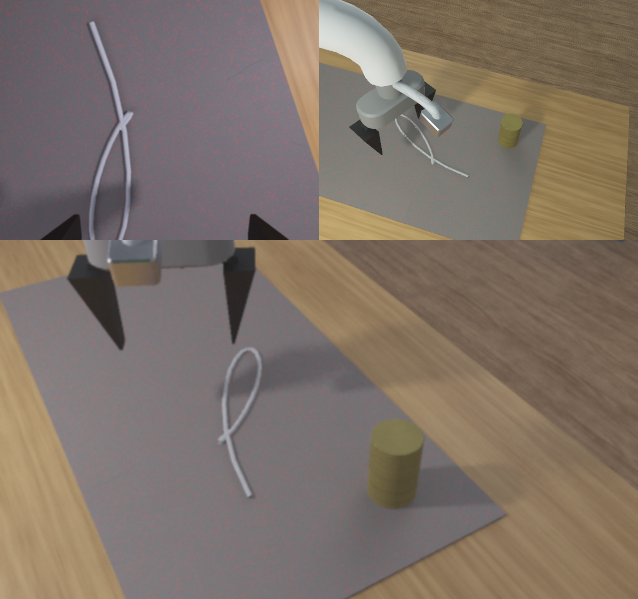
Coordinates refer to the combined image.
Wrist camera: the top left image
Operator: What's the depth of the surface at <235, 196> in this frame?
Robot: 23.9 centimeters
Operator: Measure how far the surface at <34, 176> and the surface at <288, 134> are from each other.
Robot: 23.2 centimeters
Operator: how far is the surface at <204, 131> from the surface at <235, 196> in real life
Robot: 7.1 centimeters
Operator: depth of the surface at <34, 176>
Robot: 23.9 centimeters
Operator: The surface at <243, 50> is how far from the camera?
Robot: 20.6 centimeters
